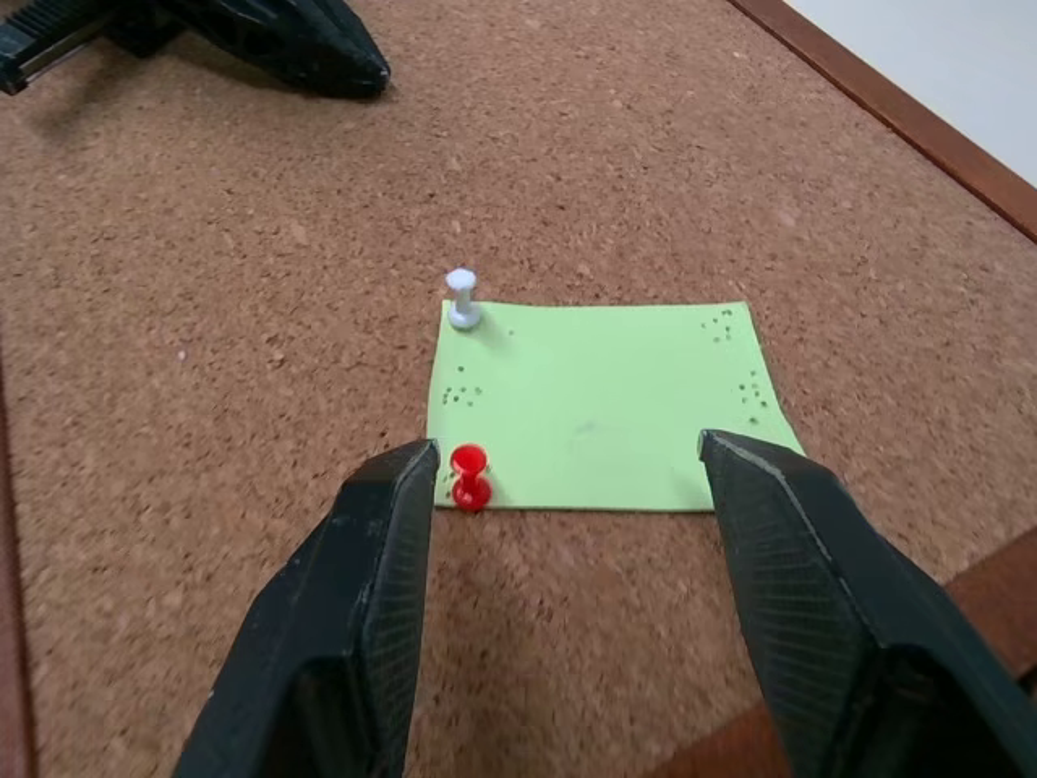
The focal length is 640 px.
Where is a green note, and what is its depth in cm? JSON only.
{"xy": [585, 404], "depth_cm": 14.3}
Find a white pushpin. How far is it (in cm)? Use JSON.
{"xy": [465, 312], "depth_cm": 14.7}
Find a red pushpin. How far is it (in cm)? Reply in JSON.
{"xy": [473, 493], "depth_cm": 12.6}
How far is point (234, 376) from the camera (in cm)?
14.1
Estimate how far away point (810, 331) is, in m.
0.160
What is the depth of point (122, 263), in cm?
15.6
